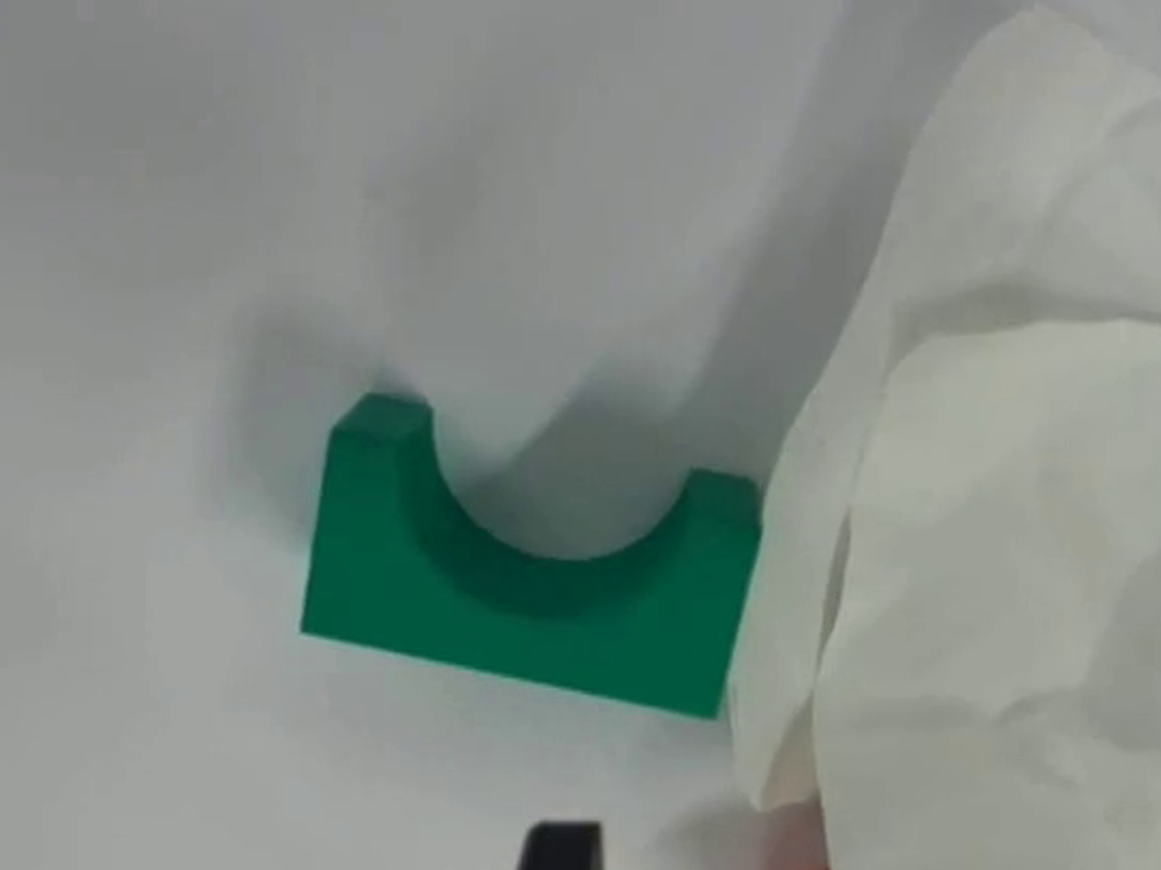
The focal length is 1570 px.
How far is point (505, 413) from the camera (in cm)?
24.2
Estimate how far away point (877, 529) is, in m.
0.244
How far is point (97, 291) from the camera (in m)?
0.235
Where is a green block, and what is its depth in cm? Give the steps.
Location: (608, 625)
Endpoints: (318, 506), (742, 600)
Size in pixels = √((742 − 318)² + (600 − 506)²) = 434 px
Real size ≈ 6.0 cm
Distance = focal length × real size ÷ size in pixels = 1570 × 6.0 ÷ 434 = 21.7 cm
